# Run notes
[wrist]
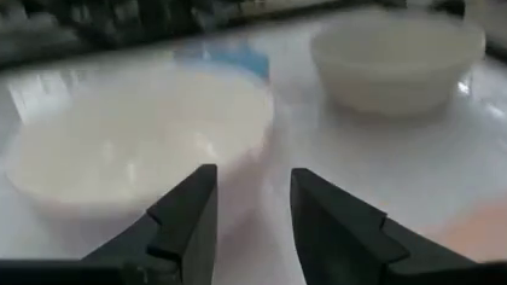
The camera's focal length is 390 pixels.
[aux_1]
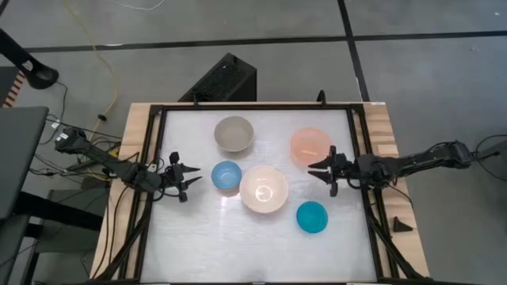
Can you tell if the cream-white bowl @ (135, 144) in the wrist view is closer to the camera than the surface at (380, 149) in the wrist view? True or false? true
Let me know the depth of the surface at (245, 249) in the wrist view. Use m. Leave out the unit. 0.320
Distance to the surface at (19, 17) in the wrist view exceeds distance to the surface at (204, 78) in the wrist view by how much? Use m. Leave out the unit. 0.324
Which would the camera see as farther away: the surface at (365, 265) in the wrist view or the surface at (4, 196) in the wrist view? surface at (4, 196) in the wrist view
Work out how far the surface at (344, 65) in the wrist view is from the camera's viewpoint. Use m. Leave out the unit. 0.415
